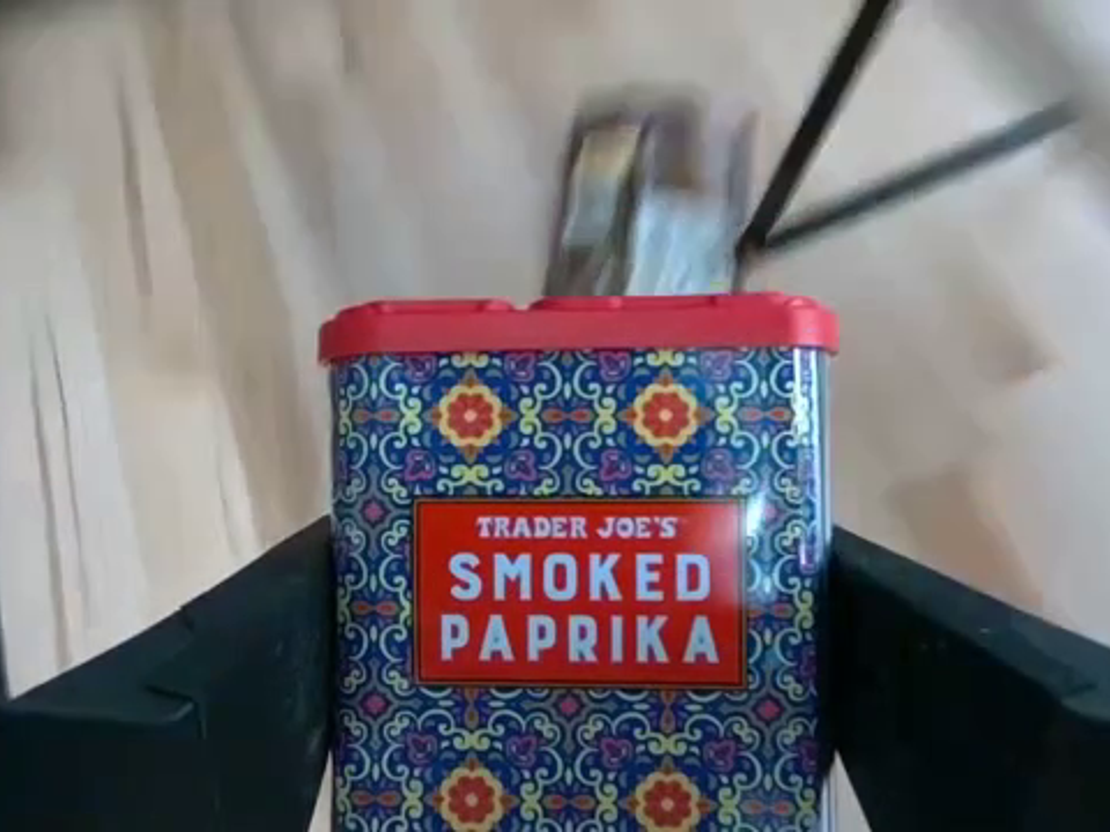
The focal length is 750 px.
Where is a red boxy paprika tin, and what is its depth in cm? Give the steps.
Location: (583, 528)
Edges: (336, 562), (824, 562)
Span in the image = 824 - 336 = 488 px
True span ≈ 5.4 cm
Distance = focal length × true span / span in the image = 750 × 5.4 / 488 = 8.3 cm
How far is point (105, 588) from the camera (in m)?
0.270
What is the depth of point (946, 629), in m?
0.070
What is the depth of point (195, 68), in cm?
35.1
